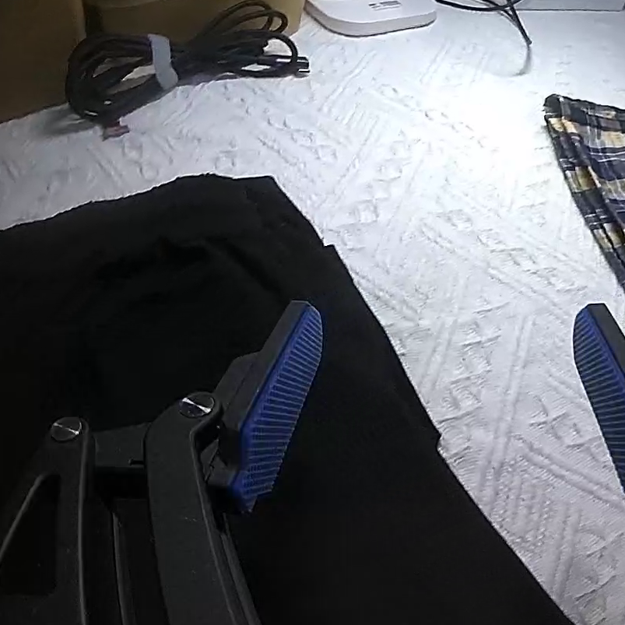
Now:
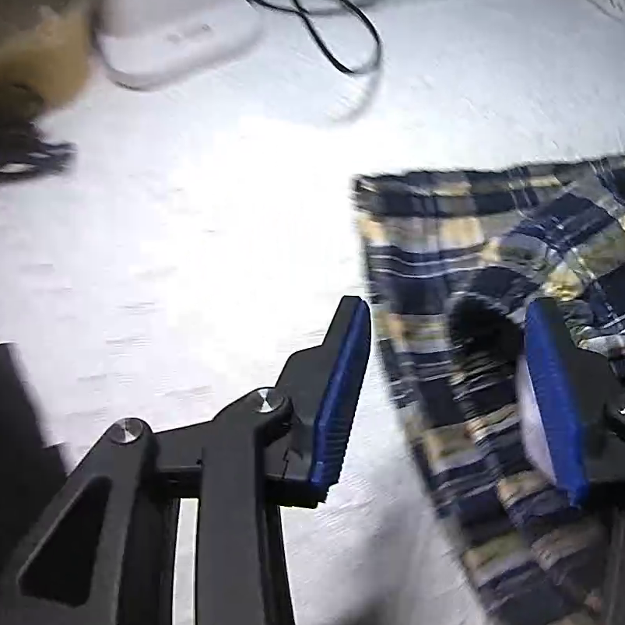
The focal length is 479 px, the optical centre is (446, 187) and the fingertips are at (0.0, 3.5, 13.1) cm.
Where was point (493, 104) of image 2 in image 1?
[611, 80]
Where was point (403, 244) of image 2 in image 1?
[583, 138]
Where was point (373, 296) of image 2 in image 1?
[568, 166]
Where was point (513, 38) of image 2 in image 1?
[613, 42]
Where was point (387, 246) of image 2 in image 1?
[577, 134]
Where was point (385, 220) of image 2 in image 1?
[571, 122]
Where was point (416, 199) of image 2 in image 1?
[587, 115]
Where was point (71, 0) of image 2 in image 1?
out of view
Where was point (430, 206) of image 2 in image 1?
[595, 121]
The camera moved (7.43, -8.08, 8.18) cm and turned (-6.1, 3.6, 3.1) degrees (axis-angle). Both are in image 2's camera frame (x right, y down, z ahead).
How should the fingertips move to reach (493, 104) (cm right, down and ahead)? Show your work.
Match in image 1: (611, 80)
Lens distortion: too large to triangulate
Depth ≈ 26.7 cm
Right of the camera = (x - centre x) * depth / focal length = (493 - 446) * 26.7 / 479 = 2.6 cm
Down from the camera = (y - centre y) * depth / focal length = (104 - 187) * 26.7 / 479 = -4.6 cm
From the fingertips = (right, down, depth) - fingertips = (2.6, -4.6, 26.7) - (0.0, 3.5, 13.1) = (2.6, -8.1, 13.6) cm
Would the fingertips close on that exact spot? no
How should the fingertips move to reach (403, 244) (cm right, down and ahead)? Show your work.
Match in image 1: (583, 138)
Lens distortion: small
Without the rotation = (583, 138) rotated by (6.1, -3.6, -3.1) degrees = (549, 80)
Shift in y = 80 - 244 = -164 px
Pixels from centre = 80 - 187 = -107 px
Depth = (focal length * move down - pixels from centre * move ahead) / shift = (479 * (-8.08) - (-107) * 8.18) / (-164) = (-3870.32 - (-875.26)) / (-164) = -2995.06 / (-164) = 18.3 cm
Right of the camera = (x - centre x) * depth / focal length = (403 - 446) * 18.3 / 479 = -1.6 cm
Down from the camera = (y - centre y) * depth / focal length = (244 - 187) * 18.3 / 479 = 2.2 cm
From the fingertips = (right, down, depth) - fingertips = (-1.6, 2.2, 18.3) - (0.0, 3.5, 13.1) = (-1.6, -1.3, 5.2) cm
Would the fingertips close on that exact spot? no
